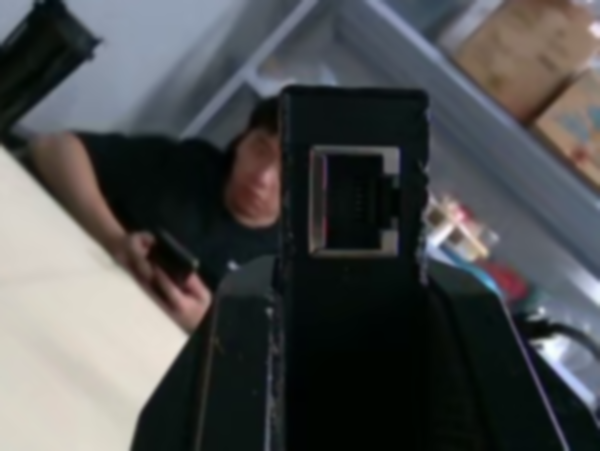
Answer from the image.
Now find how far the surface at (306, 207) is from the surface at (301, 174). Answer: 0.5 cm
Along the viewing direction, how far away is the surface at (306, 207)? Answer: 8.7 cm
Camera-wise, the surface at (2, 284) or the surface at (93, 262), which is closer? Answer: the surface at (2, 284)
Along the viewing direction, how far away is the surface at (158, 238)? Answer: 92.9 cm
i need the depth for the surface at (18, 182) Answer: 73.0 cm
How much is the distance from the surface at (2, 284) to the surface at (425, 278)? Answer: 46.0 cm
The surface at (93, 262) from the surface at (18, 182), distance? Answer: 13.3 cm
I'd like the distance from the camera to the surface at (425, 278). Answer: 8.6 cm
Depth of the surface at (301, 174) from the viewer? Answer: 8.7 cm
